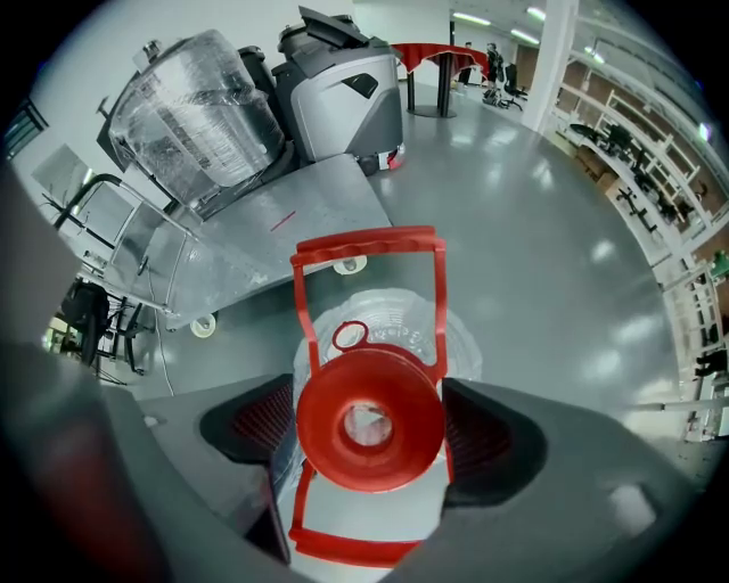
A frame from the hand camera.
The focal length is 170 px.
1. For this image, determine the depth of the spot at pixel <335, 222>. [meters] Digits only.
0.532
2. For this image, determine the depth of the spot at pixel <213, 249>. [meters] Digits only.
0.626
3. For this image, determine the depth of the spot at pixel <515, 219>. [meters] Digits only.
0.661
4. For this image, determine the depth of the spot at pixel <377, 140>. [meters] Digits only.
0.696
